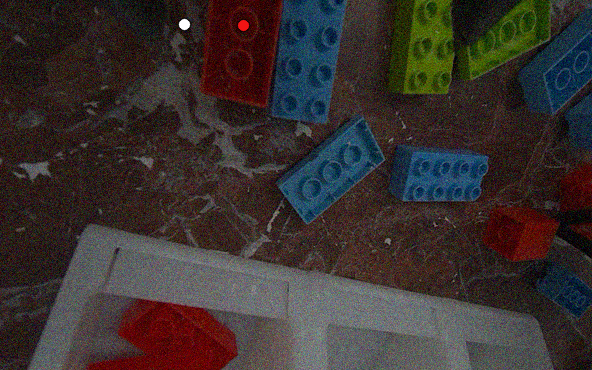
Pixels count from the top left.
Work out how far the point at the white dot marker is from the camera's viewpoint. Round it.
0.17 metres.
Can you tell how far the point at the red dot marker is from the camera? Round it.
0.16 metres.
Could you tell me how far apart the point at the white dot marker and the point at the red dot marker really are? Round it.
0.03 metres.
